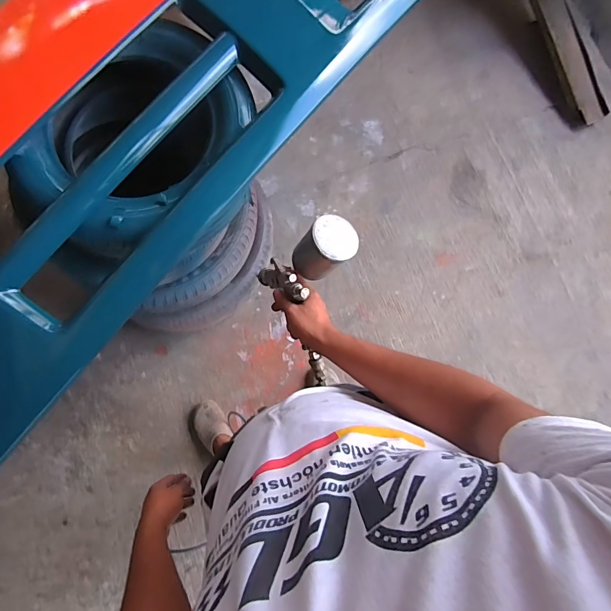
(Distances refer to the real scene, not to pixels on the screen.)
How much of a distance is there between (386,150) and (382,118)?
0.152 m

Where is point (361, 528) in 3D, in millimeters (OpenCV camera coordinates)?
(36, 148, 265)

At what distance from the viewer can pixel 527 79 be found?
1761 millimetres

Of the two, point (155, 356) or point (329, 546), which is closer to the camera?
point (329, 546)

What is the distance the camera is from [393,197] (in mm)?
1613

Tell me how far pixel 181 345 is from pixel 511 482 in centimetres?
127.2

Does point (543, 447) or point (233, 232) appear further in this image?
point (233, 232)

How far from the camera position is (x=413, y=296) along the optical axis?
1526 millimetres

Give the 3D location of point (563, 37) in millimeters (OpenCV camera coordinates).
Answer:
(1090, -1147, 1714)

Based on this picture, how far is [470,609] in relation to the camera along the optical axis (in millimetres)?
195

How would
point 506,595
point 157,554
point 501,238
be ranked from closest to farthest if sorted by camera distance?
point 506,595, point 157,554, point 501,238

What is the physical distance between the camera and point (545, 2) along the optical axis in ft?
5.543

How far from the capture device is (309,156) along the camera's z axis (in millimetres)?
1593

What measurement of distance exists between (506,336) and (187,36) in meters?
1.459

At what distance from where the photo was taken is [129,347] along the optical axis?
1347 millimetres

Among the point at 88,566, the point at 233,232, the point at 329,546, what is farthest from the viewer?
the point at 88,566

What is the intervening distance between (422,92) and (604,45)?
96.3 cm

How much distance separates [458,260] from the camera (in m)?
1.577

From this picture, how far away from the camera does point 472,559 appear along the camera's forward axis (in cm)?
21.3

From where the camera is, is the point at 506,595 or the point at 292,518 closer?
the point at 506,595

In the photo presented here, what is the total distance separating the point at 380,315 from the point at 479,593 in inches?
51.99

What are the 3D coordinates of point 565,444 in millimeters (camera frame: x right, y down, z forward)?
(179, 96, 289)

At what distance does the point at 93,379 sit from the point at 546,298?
5.740ft
